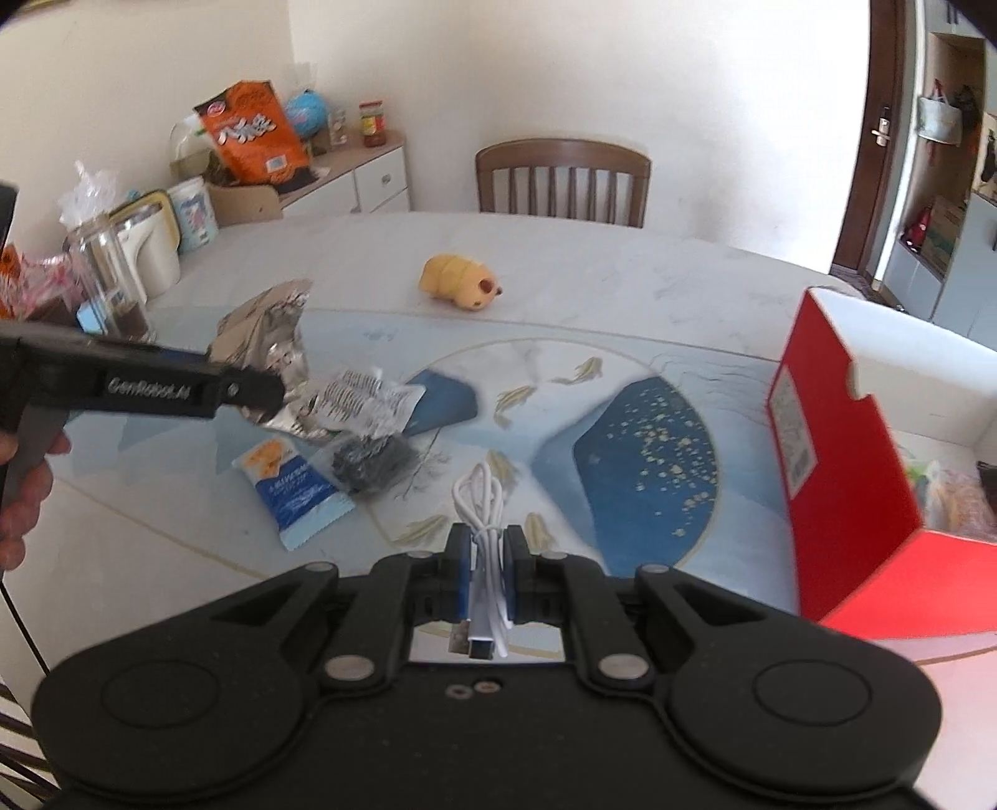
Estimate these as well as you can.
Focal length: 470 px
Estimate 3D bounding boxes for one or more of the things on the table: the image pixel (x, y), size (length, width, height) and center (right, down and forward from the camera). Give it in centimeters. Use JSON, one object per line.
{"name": "white printed packet", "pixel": [302, 502], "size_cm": [8.4, 4.8, 1.6], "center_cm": [-13.6, 5.3, 27.8]}

